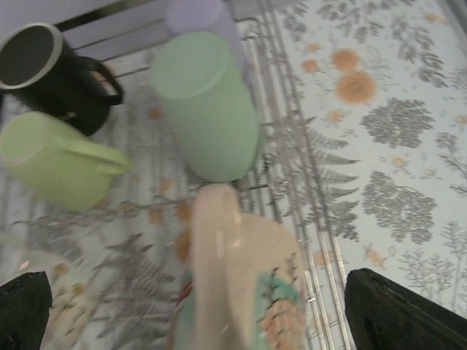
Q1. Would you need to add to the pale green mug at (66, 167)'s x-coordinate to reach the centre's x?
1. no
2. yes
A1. 2

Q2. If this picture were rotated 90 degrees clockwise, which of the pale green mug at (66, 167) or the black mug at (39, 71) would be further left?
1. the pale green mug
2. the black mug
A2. 1

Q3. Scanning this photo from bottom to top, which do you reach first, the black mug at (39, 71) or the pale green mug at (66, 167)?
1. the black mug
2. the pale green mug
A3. 2

